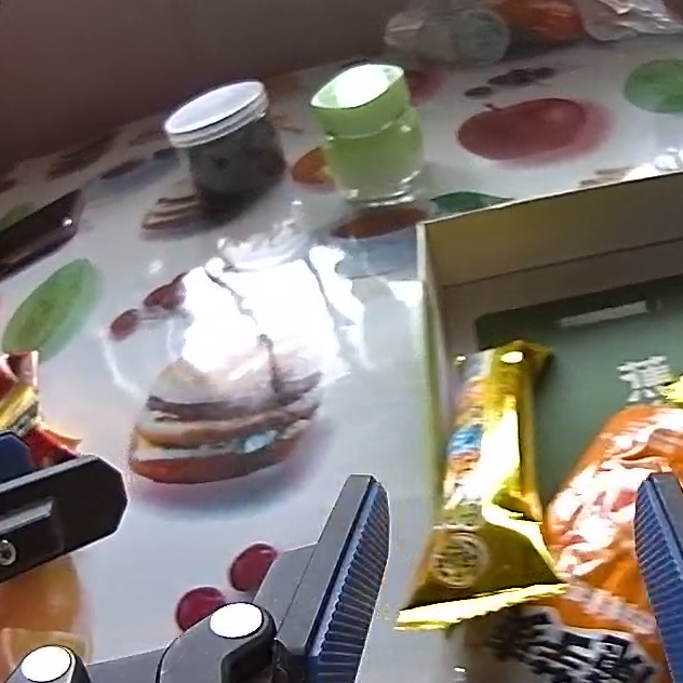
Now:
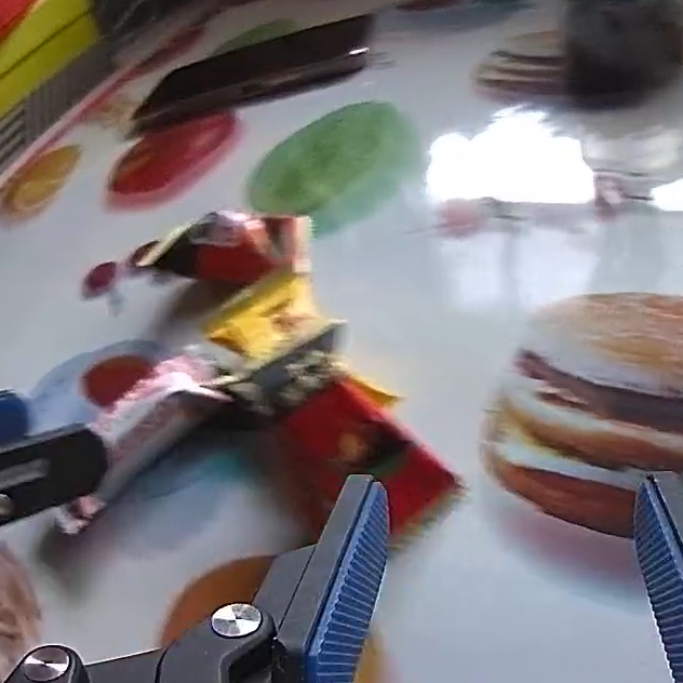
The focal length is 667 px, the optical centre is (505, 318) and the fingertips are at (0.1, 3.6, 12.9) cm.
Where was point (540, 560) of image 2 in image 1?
[157, 507]
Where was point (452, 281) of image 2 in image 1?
[117, 367]
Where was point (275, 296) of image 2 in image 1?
[16, 402]
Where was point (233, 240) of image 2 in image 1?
out of view
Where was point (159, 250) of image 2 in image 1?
out of view
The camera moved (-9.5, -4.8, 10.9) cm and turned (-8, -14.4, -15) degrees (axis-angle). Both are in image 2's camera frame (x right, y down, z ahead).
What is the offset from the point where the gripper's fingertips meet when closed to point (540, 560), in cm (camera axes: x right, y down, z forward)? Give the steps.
In image 1: (157, 507)
Lens distortion: large, but it has little effect on this depth
Corrected for the turn = (157, 507) rotated by (8, 14.4, 15) degrees = (332, 333)
Disparity in y = 333 - 560 = -227 px
Pixels from centre = 333 - 318 = 15 px
Depth = (focal length * move down - pixels from centre * move ahead) / disparity = (667 * (-4.8) - 15 * 10.9) / (-227) = (-3201.6 - 163.5) / (-227) = -3365.1 / (-227) = 14.8 cm
Right of the camera ≈ 0.8 cm
Down from the camera ≈ 5.6 cm
From the fingertips = (right, down, depth) - fingertips = (0.8, 5.6, 14.8) - (0.1, 3.6, 12.9) = (0.7, 2.0, 1.9) cm
Is that point where the fingertips would close? no
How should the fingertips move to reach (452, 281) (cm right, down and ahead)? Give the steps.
In image 1: (117, 367)
Lens distortion: too large to triangulate
Depth ≈ 22.5 cm
Right of the camera = (x - centre x) * depth / focal length = (452 - 505) * 22.5 / 667 = -1.8 cm
Down from the camera = (y - centre y) * depth / focal length = (281 - 318) * 22.5 / 667 = -1.2 cm
From the fingertips = (right, down, depth) - fingertips = (-1.8, -1.2, 22.5) - (0.1, 3.6, 12.9) = (-1.9, -4.8, 9.6) cm
Is that point where the fingertips would close? no
